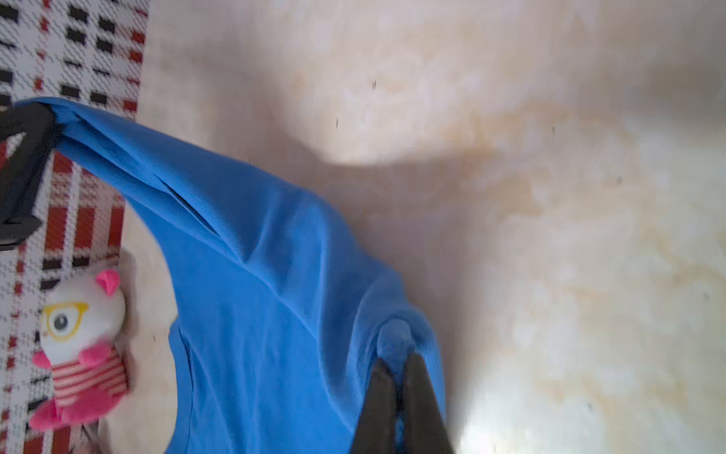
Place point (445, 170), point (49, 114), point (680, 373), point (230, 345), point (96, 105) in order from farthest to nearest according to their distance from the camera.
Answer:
1. point (96, 105)
2. point (230, 345)
3. point (49, 114)
4. point (445, 170)
5. point (680, 373)

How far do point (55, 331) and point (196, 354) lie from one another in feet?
0.818

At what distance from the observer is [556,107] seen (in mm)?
181

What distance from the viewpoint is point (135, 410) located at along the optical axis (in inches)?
20.99

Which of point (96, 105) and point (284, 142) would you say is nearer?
point (284, 142)

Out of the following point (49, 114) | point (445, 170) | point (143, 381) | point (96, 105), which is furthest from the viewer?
point (96, 105)

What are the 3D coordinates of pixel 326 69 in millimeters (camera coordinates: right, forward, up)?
(-32, 297, 137)

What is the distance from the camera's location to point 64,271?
57.9 centimetres

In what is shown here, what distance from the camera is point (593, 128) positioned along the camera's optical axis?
0.170m

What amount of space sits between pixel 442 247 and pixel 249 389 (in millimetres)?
241

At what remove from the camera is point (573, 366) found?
0.593ft

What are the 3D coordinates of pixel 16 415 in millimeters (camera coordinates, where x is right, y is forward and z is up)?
(-529, 589, -268)

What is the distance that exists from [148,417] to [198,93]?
424 mm

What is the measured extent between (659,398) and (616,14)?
0.634 feet

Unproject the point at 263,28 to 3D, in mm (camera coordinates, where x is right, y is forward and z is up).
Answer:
(-108, 356, 205)

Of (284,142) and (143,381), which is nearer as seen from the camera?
(284,142)

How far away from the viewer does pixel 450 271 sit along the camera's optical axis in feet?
0.741

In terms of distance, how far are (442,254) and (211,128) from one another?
33.3cm

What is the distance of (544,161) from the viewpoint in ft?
0.610

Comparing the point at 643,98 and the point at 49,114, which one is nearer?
the point at 643,98

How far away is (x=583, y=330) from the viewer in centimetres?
17.7

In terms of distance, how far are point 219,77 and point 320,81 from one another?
17.5cm

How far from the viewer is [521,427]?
0.200 meters
